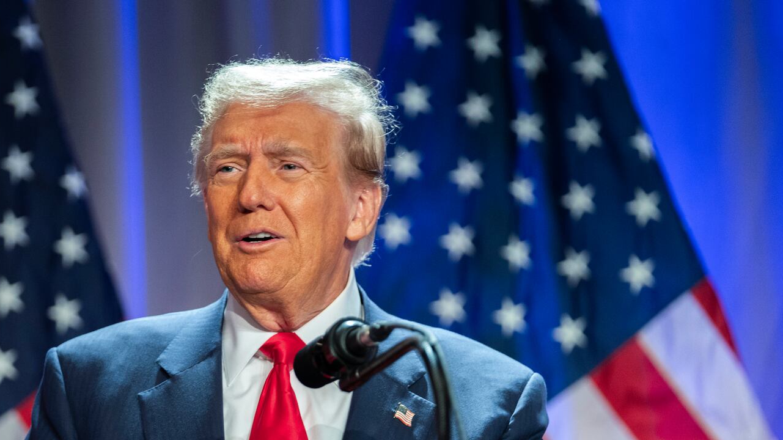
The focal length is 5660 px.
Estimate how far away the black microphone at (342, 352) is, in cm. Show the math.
Opposite edges: (302, 384), (384, 324)
Real span parallel to the image plane ≈ 9.1 cm
Span in pixels = √((384 - 302)² + (384 - 324)²) = 102 px
Distance = focal length × real span / span in pixels = 5660 × 9.1 / 102 = 505.0 cm
